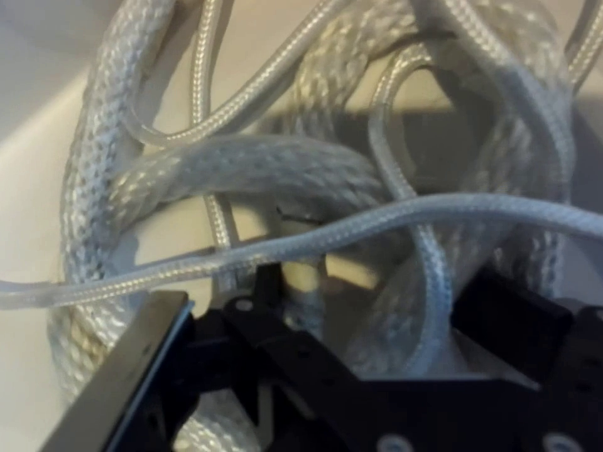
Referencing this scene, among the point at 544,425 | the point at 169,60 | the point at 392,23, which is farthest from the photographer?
the point at 169,60

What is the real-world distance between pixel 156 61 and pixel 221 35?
2.7cm

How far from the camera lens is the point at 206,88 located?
17.0cm

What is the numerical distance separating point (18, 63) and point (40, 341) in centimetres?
10.8

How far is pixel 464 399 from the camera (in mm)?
88

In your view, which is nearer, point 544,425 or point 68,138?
point 544,425

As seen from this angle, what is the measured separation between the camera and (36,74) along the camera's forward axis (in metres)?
0.171

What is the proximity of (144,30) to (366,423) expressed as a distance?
5.71 inches

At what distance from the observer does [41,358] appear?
0.184m

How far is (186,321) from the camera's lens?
112mm

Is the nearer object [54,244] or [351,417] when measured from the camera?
[351,417]

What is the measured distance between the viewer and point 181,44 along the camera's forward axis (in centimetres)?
17.3

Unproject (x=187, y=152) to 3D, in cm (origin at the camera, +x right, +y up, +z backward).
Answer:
(-4.0, 2.6, -16.1)

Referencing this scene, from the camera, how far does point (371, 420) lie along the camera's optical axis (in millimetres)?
76

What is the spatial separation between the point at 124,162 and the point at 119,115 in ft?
0.060

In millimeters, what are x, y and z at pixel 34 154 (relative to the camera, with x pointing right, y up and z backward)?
(-106, 28, -180)

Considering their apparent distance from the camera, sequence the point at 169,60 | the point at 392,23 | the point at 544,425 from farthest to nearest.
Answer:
the point at 169,60 > the point at 392,23 > the point at 544,425

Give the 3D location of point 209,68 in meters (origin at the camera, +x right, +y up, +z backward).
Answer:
(-0.034, 0.059, -0.171)

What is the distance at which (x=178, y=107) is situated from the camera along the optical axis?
0.174m

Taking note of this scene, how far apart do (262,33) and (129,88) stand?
0.171 feet

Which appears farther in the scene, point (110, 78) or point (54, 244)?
point (54, 244)

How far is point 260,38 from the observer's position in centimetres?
16.9

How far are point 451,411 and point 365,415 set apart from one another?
0.062ft
